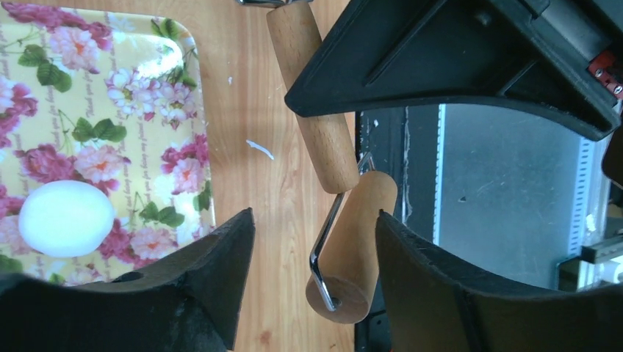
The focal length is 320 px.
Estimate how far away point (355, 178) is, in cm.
16.3
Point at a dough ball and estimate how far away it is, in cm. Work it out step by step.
Location: (66, 218)
Edge pixels: (49, 255), (83, 182)
Span in pixels = sqrt((83 - 49)^2 + (255 - 182)^2) = 81 px
Physical span ≈ 5.8 cm
Depth = focal length * physical span / span in pixels = 320 * 5.8 / 81 = 22.9 cm
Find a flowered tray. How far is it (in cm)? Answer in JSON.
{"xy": [110, 110], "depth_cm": 25.8}
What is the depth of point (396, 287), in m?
0.105
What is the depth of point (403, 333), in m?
0.097
